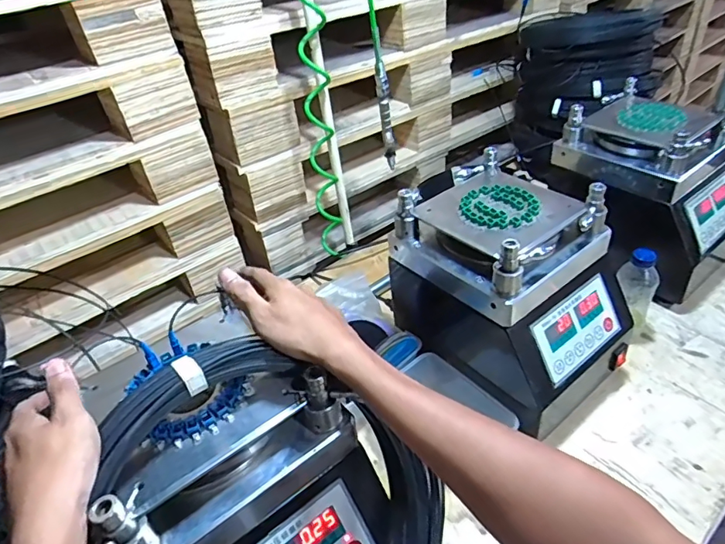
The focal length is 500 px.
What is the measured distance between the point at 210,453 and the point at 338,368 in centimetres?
12.8

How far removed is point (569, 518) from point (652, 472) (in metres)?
0.408

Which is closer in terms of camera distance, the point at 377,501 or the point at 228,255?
the point at 377,501

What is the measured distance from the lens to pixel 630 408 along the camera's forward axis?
708 mm

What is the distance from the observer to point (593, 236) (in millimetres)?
653

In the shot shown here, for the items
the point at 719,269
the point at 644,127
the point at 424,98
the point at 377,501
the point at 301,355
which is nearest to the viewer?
the point at 301,355

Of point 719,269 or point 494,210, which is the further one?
point 719,269

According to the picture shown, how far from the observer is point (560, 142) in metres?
0.877

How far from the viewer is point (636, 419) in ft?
2.267

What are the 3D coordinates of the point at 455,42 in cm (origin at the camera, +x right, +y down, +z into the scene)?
(22.5, -55.6, 118.2)

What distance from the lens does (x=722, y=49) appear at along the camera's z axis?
2.155 m

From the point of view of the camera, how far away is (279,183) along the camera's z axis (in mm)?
1019

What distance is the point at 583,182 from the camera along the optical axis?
91.2 centimetres

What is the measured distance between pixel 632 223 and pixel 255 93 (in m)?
0.697

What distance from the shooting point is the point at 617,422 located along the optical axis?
2.265 feet

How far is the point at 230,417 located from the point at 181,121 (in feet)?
1.978

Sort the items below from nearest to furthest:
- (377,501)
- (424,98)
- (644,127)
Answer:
1. (377,501)
2. (644,127)
3. (424,98)

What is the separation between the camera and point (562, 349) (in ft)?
2.051

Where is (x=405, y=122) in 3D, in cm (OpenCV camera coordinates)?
(10.7, -36.6, 120.7)

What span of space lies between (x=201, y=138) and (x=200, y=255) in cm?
23.0

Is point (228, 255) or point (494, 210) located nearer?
point (494, 210)

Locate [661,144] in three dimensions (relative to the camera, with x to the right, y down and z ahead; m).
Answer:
(0.469, -0.200, 0.758)

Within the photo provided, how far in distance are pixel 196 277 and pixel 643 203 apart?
81.8 cm
